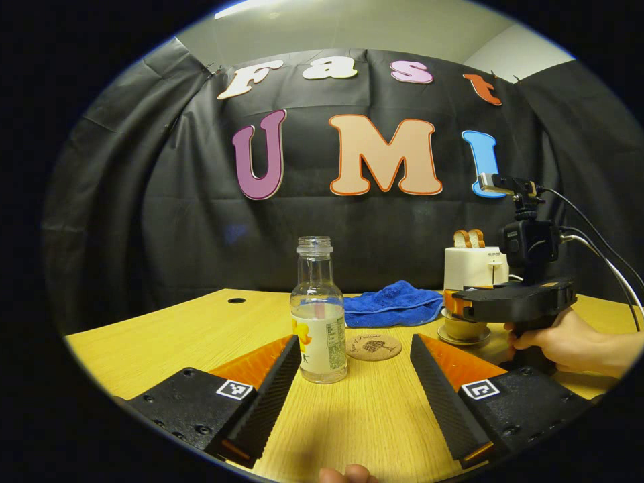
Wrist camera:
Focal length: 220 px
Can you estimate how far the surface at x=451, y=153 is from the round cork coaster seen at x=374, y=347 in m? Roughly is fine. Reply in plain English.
Straight-line distance, the round cork coaster seen at x=374, y=347 to the surface at x=451, y=153: 0.71 m.

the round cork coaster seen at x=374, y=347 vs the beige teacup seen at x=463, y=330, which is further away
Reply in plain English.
Depth comparison of the round cork coaster seen at x=374, y=347 and the beige teacup seen at x=463, y=330: the farther is the round cork coaster.

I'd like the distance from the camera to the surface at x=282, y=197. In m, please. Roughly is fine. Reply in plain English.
The surface at x=282, y=197 is at a depth of 0.68 m.

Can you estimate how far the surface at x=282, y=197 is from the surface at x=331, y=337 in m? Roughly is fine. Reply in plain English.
The estimated distance from the surface at x=282, y=197 to the surface at x=331, y=337 is 0.56 m.

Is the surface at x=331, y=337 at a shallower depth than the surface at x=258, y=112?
Yep

